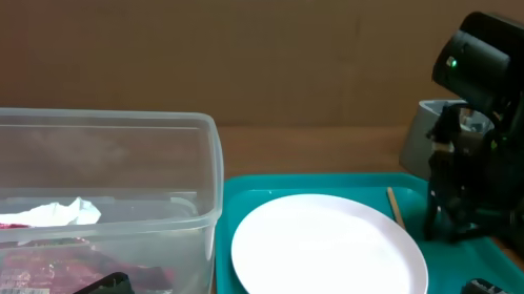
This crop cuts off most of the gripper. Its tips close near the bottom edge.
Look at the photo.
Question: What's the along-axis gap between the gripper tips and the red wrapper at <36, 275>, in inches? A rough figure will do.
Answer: 3 in along the approach axis.

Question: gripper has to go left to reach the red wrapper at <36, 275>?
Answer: yes

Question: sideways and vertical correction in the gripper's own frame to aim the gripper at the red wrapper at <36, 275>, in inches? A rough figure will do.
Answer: The gripper should go 6 in to the left and 3 in down.

